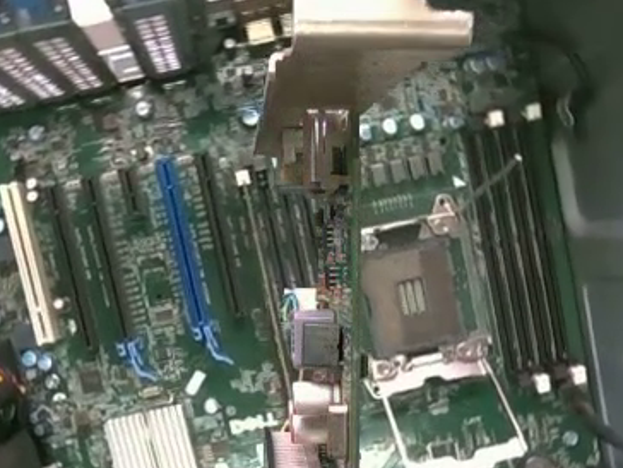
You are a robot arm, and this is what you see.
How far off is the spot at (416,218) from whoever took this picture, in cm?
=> Somewhere near 37.2 centimetres.
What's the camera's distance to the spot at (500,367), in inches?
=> Roughly 15.0 inches.
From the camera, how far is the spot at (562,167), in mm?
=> That's 383 millimetres.
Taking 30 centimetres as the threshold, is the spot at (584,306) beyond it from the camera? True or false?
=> true
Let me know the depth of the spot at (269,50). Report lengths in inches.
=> The spot at (269,50) sits about 14.5 inches away.
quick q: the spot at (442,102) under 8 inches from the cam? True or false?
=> false
